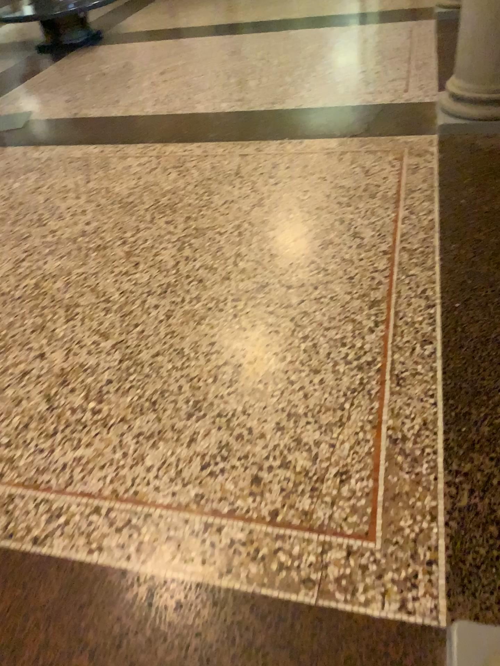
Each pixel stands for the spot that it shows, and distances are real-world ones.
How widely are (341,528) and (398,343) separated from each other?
29.4 inches

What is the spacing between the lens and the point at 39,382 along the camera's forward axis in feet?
6.67

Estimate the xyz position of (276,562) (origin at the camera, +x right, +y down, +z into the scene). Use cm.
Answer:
(7, 60, 140)

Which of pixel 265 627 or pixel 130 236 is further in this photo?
pixel 130 236

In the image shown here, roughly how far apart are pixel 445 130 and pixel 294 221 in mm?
1299

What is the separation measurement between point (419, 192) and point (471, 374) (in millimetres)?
1297

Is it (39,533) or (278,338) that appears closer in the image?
(39,533)

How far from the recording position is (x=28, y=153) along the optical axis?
3.86 m

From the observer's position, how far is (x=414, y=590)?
1.30 meters

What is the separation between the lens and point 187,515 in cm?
154

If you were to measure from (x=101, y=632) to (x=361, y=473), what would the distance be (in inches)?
30.8

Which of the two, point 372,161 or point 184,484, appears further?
point 372,161

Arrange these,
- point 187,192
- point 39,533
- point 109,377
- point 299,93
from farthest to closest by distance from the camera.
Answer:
point 299,93 → point 187,192 → point 109,377 → point 39,533

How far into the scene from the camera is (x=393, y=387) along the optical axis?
1802 mm

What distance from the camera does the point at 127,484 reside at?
1640 mm

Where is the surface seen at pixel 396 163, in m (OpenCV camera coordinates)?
(0.81, -0.89, 3.04)

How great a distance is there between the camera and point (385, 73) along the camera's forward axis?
4203mm

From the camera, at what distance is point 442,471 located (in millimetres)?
1546

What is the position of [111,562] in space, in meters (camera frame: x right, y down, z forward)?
(-0.36, 0.62, 1.46)

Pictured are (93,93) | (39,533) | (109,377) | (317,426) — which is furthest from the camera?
(93,93)

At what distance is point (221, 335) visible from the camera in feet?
6.90

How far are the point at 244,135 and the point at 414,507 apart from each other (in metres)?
2.84

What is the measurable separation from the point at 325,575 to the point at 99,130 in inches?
142
